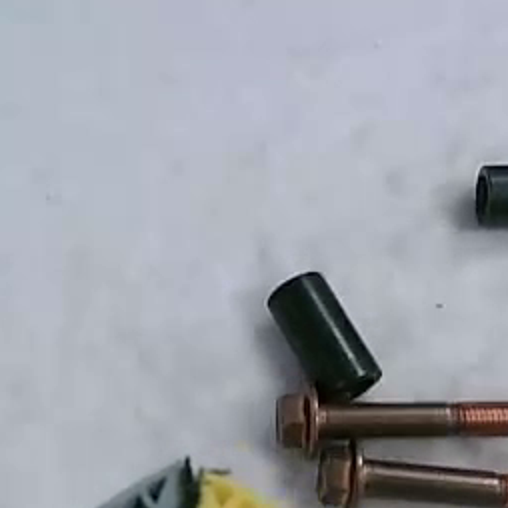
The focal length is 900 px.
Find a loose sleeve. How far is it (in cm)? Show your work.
Location: (323, 333)
Opposite edges: (286, 280), (356, 396)
Apparent span = sqrt((356 - 286)**2 + (396 - 280)**2) = 135 px
Real span ~ 3.6 cm
Distance from the camera = focal length * real span / apparent span = 900 * 3.6 / 135 = 24.0 cm
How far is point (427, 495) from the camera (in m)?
0.23
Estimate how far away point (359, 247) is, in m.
0.26
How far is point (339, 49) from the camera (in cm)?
28.7
